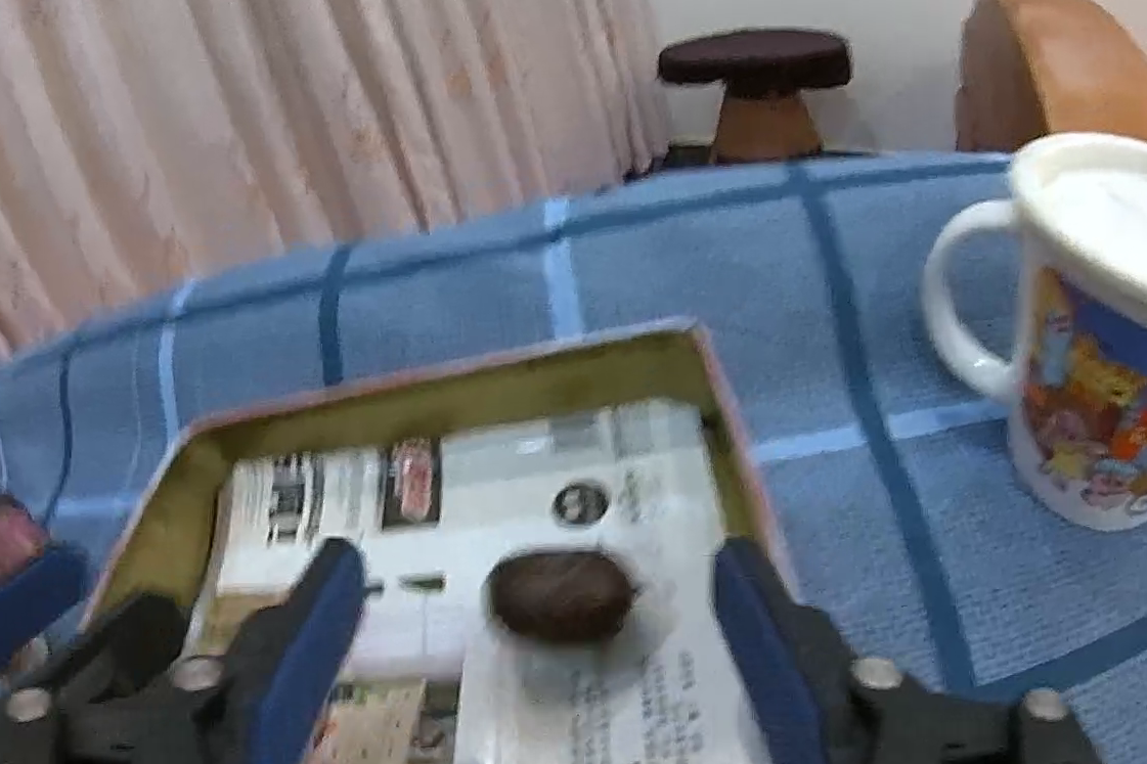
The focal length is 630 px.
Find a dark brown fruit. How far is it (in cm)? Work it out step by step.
Location: (565, 597)
Edges: (487, 598), (635, 598)
Apparent span = 635 - 487 = 148 px
Actual span ≈ 3.7 cm
Distance from the camera = focal length · actual span / apparent span = 630 · 3.7 / 148 = 15.8 cm
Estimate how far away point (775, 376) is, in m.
0.214
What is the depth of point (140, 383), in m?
0.293
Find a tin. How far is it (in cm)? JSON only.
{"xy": [440, 386], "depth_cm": 21.7}
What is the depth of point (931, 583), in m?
0.147
